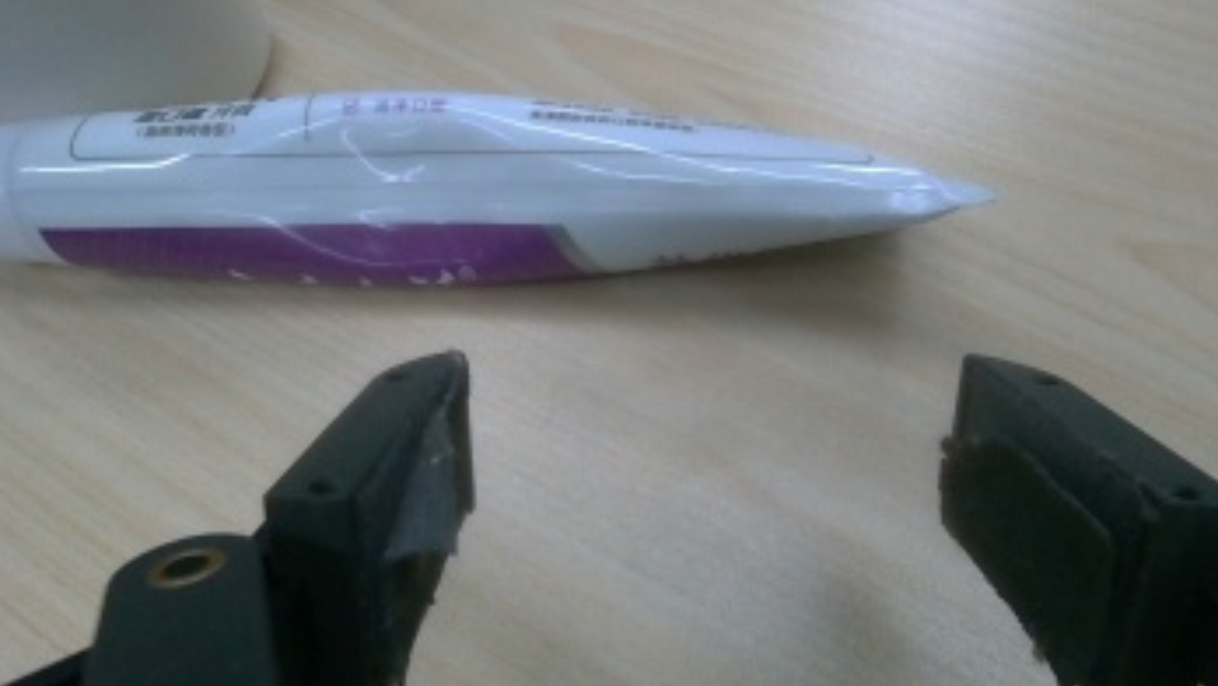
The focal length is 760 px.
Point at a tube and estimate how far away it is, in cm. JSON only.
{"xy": [327, 187], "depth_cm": 14.4}
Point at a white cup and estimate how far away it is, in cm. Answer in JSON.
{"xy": [61, 22], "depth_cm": 14.6}
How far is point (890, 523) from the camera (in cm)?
13.3
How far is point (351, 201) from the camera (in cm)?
14.4
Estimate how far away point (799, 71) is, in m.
0.19
